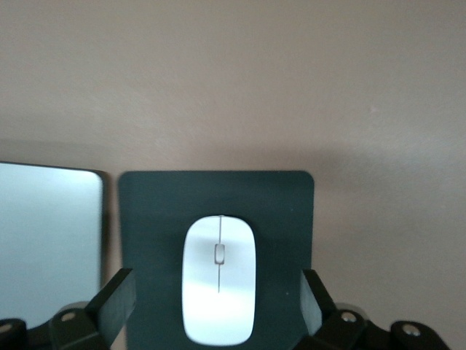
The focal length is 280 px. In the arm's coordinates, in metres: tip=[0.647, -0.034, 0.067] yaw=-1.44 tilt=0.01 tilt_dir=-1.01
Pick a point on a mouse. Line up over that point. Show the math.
Mouse: pixel (219, 251)
Where the gripper would land: (221, 250)
Offset right in the image ≈ -0.001 m
Offset up in the image ≈ -0.001 m
Image right, in the arm's axes = (cos(yaw), sin(yaw)) = (cos(-1.44), sin(-1.44)) = (0.130, -0.991)
Image up, in the arm's axes = (-sin(yaw), cos(yaw)) = (0.991, 0.130)
Move = offset right × image right + offset up × image up = -0.001 × (0.130, -0.991) + (-0.001) × (0.991, 0.130) = (-0.001, 0.001) m
Goal = tip + move = (0.647, -0.034) + (-0.001, 0.001) = (0.646, -0.033) m
Length of the move = √((-0.001)² + 0.001²) = 0.001 m
Lined up already (within 0.02 m)? 0.001 < 0.02, so yes
